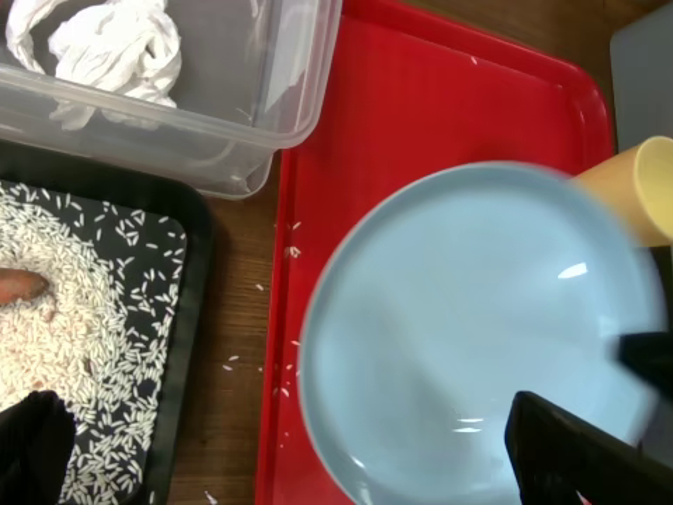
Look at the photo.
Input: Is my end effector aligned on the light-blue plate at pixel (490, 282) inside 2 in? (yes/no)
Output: No.
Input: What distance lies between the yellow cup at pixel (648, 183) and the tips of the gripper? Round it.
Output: Close to 13 in.
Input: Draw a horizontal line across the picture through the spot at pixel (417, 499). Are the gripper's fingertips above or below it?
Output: The gripper's fingertips appear above the spot at pixel (417, 499) in the picture.
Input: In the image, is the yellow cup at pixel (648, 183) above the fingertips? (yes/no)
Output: Yes.
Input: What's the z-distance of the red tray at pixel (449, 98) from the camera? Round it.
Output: 14 in, roughly.
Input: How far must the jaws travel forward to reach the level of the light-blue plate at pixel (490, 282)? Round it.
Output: Approx. 5 in.
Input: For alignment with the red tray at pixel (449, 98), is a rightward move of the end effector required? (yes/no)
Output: Yes.
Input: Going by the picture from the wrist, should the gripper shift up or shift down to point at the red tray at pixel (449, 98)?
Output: Should be up.
